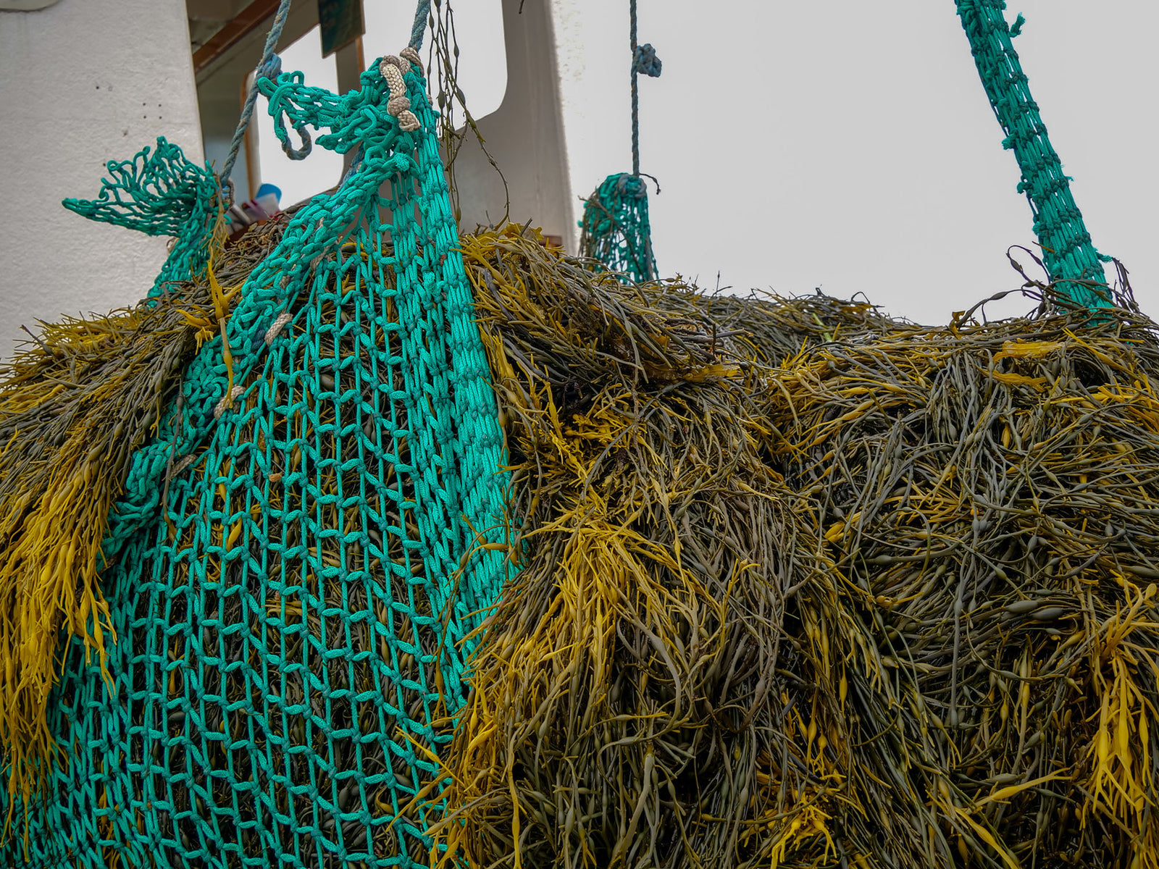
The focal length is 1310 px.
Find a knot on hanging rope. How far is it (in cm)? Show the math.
Location: (399, 90)
Edge pixels: (393, 55), (406, 131)
Size in pixels = sqrt((406 - 393)^2 + (131 - 55)^2) = 77 px
Real size: about 16.0 cm
Depth = focal length * real size / size in pixels = 1310 * 16.0 / 77 = 272.2 cm
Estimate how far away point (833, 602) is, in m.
2.503
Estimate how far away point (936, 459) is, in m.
2.754
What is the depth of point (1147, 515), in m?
2.513
